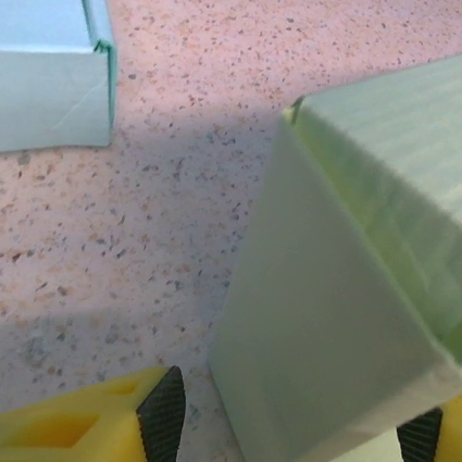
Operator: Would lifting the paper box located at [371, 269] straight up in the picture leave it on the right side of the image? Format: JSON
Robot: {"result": "yes"}
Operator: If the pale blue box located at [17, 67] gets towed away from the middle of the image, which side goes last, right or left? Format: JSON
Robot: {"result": "right"}
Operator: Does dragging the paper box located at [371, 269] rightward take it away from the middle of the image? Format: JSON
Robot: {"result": "yes"}
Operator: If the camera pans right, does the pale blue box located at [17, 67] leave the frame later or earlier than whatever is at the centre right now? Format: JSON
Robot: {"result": "earlier"}
